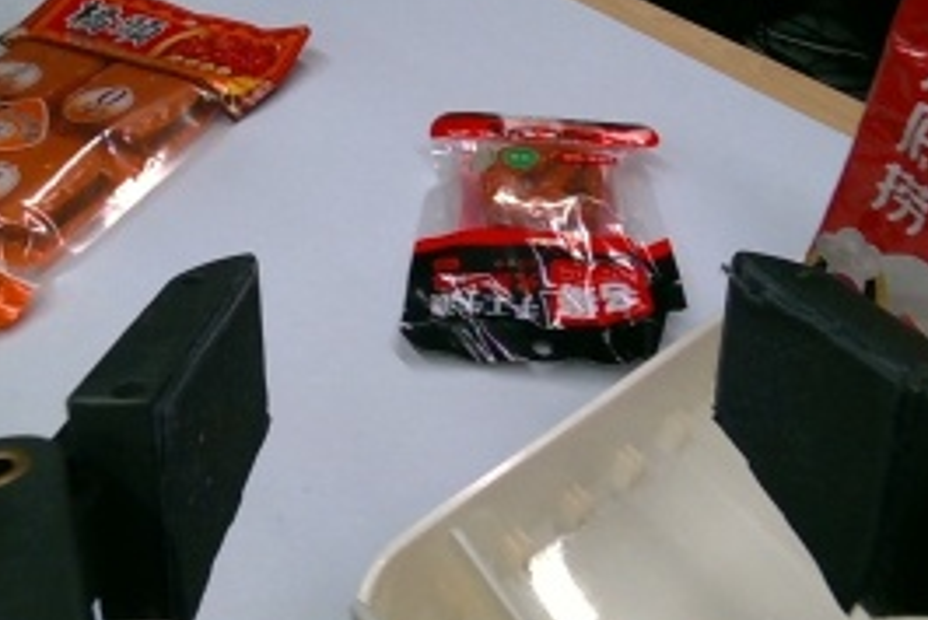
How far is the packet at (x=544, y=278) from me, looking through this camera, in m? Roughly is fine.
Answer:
0.33 metres
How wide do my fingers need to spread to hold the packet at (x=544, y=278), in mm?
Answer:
112 millimetres
